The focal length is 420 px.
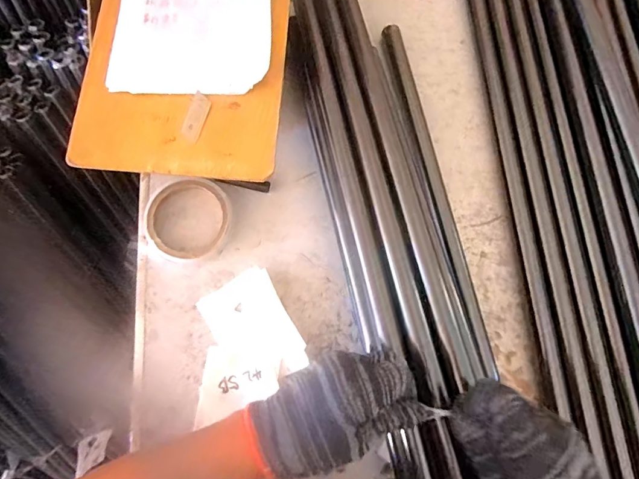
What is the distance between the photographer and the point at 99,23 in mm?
390

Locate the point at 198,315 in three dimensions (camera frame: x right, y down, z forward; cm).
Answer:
(-13.4, 8.2, 45.9)

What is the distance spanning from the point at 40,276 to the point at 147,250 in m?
0.303

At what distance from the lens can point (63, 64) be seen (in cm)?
56.0

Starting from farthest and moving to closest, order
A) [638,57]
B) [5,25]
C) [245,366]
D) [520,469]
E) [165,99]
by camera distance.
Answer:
1. [5,25]
2. [638,57]
3. [245,366]
4. [165,99]
5. [520,469]

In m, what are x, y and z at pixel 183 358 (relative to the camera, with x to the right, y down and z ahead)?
(-0.146, 0.125, 0.451)

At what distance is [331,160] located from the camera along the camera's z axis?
0.424m

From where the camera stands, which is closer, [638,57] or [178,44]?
[178,44]

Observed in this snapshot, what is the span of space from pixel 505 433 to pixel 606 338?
255 mm

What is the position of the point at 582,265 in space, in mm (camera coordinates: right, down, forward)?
(285, 27, 477)

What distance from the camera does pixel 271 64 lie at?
15.30 inches

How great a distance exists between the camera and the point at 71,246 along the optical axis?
0.674 meters

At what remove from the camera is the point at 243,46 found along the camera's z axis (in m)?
0.394

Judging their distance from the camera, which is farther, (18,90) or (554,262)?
(18,90)

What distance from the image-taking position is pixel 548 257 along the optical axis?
481 millimetres

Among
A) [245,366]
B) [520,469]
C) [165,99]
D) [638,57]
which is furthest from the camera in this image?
[638,57]

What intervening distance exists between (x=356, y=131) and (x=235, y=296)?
22.0cm

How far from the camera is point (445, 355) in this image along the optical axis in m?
0.373

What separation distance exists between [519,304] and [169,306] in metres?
0.386

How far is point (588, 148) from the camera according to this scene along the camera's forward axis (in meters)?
0.492

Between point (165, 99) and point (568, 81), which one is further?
point (568, 81)

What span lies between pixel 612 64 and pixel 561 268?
0.250 meters

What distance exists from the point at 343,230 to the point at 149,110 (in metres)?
0.220
